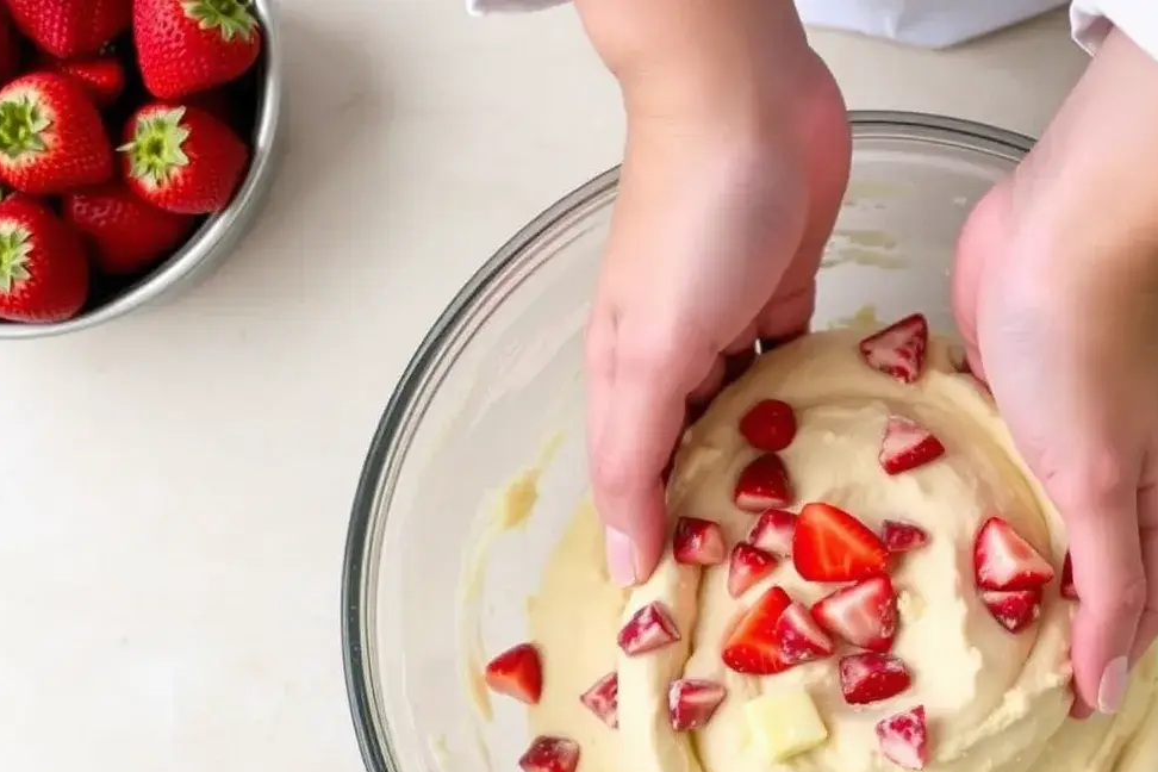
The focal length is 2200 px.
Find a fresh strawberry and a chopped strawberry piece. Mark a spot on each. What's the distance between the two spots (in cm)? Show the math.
Fresh strawberry: pixel (182, 159), depth ~ 65.6 cm
Chopped strawberry piece: pixel (834, 547), depth ~ 58.9 cm
Gap across the image ~ 22.4 cm
Depth gap = 65.6 - 58.9 = 6.7 cm
Distance = sqrt(gap across the image**2 + depth gap**2) = sqrt(22.4**2 + 6.7**2) = 23.4 cm
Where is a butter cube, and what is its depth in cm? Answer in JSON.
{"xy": [784, 724], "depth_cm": 58.5}
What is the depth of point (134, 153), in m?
0.666
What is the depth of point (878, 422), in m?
0.610
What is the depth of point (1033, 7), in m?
0.675
